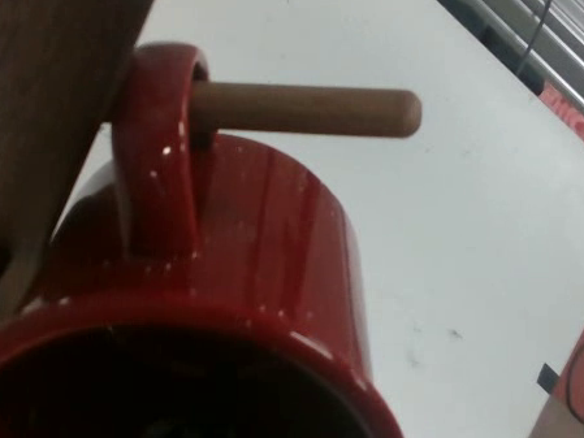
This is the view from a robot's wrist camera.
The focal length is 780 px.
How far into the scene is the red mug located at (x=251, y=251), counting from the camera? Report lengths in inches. 6.4 inches
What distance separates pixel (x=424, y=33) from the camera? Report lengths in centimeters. 62.9 centimeters
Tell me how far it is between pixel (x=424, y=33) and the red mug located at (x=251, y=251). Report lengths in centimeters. 50.5 centimeters
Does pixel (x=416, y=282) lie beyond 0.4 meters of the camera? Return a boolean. true
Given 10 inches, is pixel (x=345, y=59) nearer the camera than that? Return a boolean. false
